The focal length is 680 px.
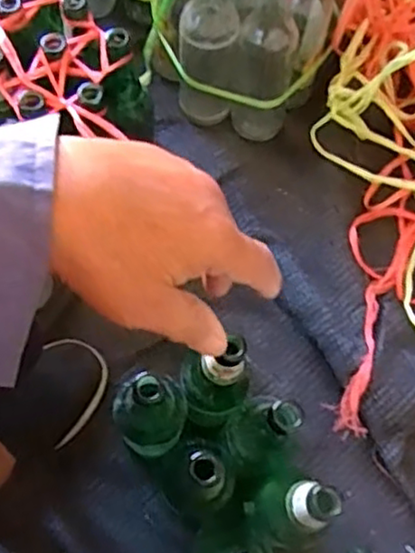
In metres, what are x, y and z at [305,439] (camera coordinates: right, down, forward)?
(0.110, 0.184, 0.791)

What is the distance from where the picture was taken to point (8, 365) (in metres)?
0.32

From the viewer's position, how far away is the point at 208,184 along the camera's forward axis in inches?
12.34

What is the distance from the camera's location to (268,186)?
86.7 centimetres

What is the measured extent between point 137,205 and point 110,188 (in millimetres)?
14

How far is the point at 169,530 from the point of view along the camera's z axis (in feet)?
2.42

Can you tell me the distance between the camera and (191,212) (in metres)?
0.30

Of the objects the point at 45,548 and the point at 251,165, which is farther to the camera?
the point at 251,165

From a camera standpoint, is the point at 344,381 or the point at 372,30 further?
the point at 372,30

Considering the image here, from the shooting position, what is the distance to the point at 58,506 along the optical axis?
2.445ft

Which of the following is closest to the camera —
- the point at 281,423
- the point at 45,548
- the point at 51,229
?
the point at 51,229

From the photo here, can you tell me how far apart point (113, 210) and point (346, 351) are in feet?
1.78

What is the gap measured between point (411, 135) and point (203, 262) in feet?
2.18

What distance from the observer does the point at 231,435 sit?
0.64m

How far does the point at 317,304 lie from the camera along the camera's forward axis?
79.9cm

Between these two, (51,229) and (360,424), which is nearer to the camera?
(51,229)

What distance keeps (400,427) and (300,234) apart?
0.800 ft

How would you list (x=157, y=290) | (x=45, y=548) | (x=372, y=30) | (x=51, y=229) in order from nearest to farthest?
1. (x=51, y=229)
2. (x=157, y=290)
3. (x=45, y=548)
4. (x=372, y=30)

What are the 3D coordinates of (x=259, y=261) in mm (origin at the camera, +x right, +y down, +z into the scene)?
(26, -8, 340)

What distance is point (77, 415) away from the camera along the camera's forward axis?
748 mm

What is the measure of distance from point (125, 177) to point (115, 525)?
1.829ft

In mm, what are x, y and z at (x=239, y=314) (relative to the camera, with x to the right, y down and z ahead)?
(37, 45, 816)

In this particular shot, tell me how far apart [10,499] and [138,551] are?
149 mm
